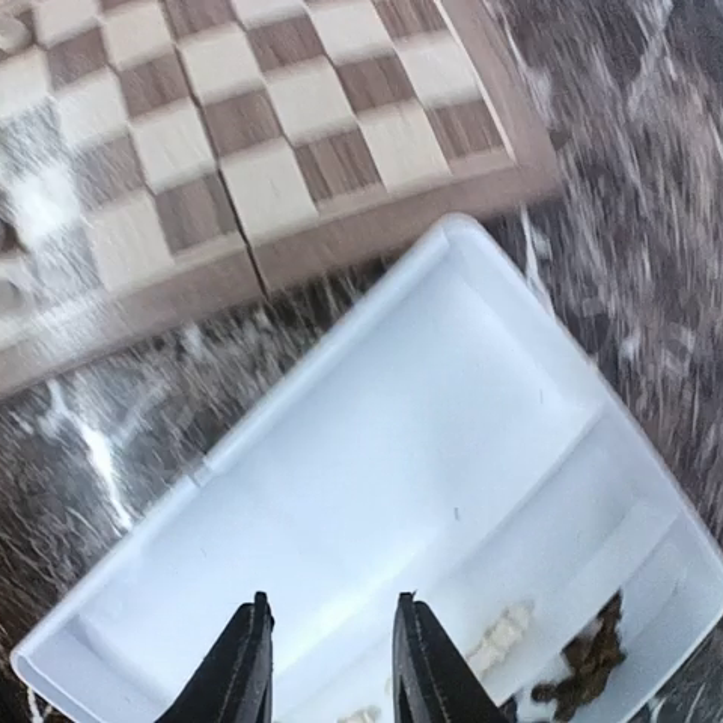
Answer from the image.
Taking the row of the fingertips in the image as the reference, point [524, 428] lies above it.
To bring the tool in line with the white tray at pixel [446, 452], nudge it right.
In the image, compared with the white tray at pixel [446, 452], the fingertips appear lower.
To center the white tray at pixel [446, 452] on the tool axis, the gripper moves 5.1cm to the right and 4.7cm down.
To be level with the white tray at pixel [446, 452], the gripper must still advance 12.5cm.
